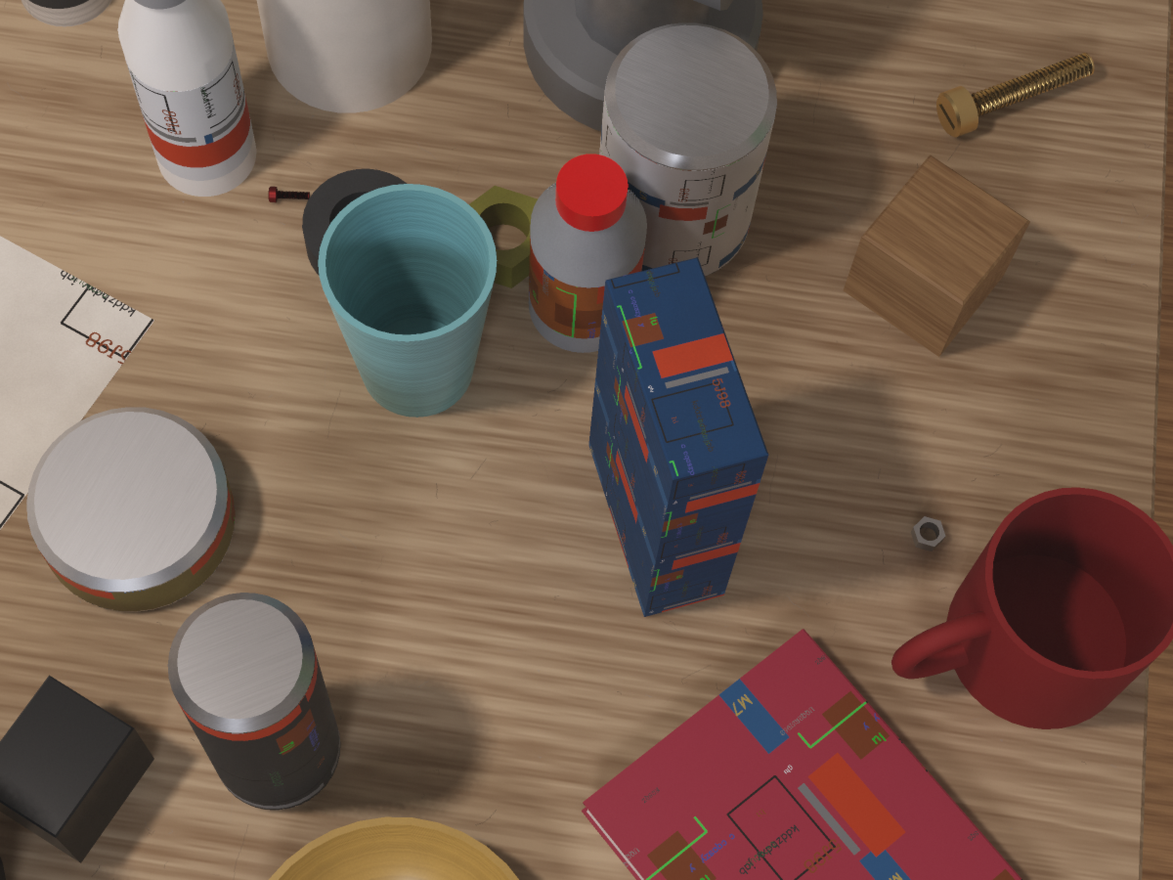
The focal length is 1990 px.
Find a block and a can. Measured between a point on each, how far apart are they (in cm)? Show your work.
Block: at (68, 768), depth: about 78.6 cm
Can: at (690, 138), depth: about 84.2 cm
Difference across the image: about 35.7 cm
Depth difference = 84.2 - 78.6 = 5.6 cm
Straight-line distance = sqrt(difference across the image^2 + depth difference^2) = sqrt(35.7^2 + 5.6^2) = 36.1 cm
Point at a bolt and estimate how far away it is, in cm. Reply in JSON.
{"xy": [286, 195], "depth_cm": 94.4}
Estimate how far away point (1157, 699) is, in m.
1.550
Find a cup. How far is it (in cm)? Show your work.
Location: (410, 288)
Opposite edges: (340, 330), (495, 262)
Apparent span = sqrt((495 - 340)^2 + (330 - 262)^2) = 169 px
Physical span: about 7.0 cm
Depth = focal length * physical span / apparent span = 1990 * 7.0 / 169 = 82.4 cm
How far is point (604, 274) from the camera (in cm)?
85.4
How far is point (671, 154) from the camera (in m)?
0.839
